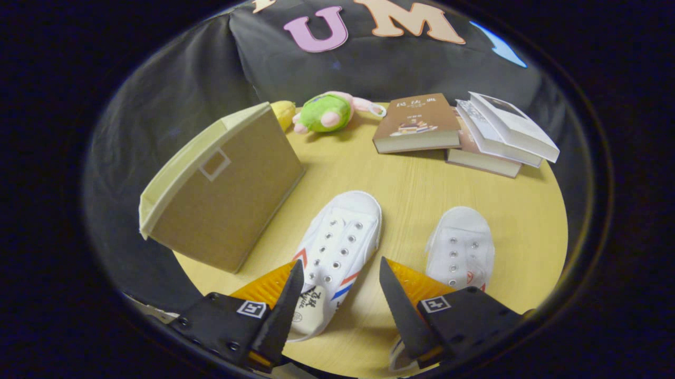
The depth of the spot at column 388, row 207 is 24.8 cm.
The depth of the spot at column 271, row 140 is 25.1 cm.
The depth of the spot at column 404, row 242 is 20.7 cm.
